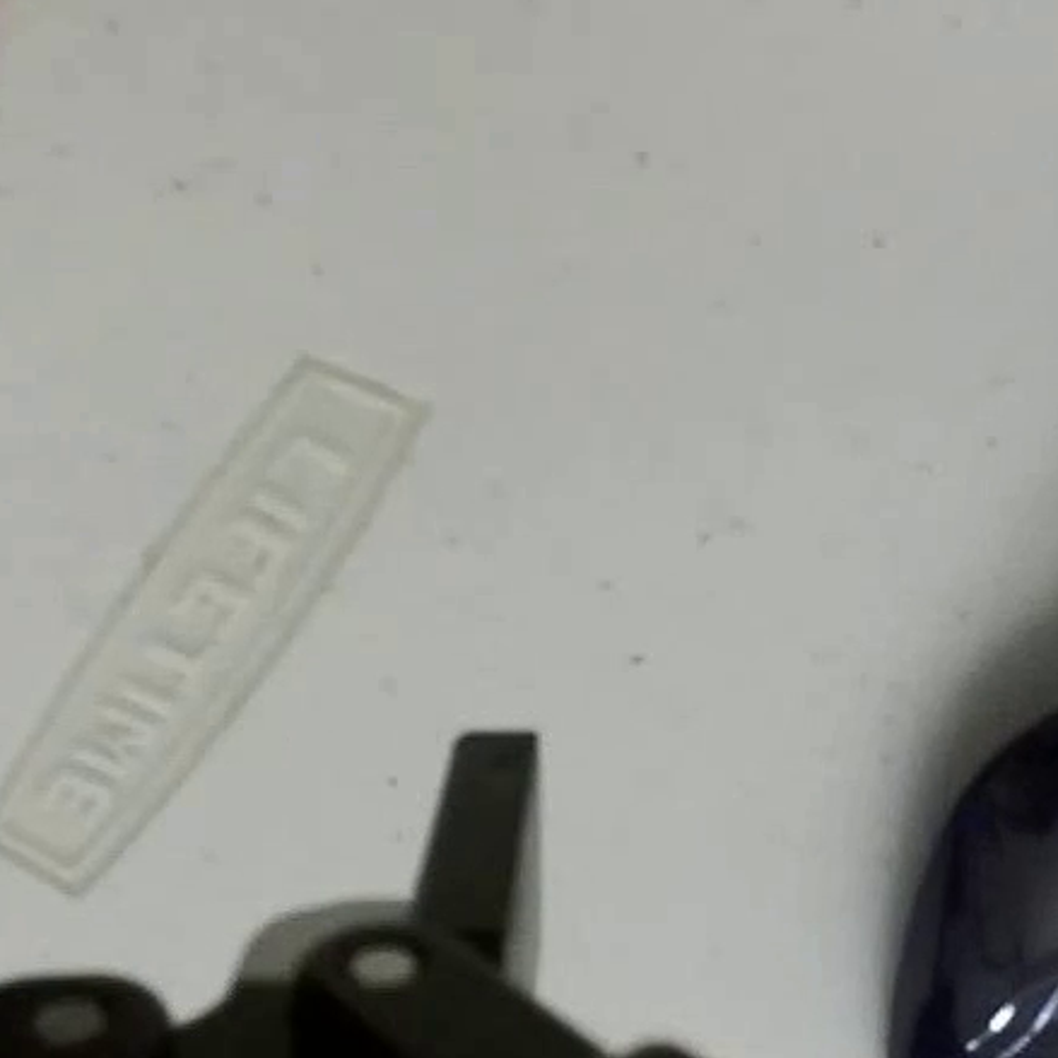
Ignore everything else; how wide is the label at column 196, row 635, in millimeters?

18 mm

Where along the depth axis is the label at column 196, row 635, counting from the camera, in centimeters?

20.8 cm

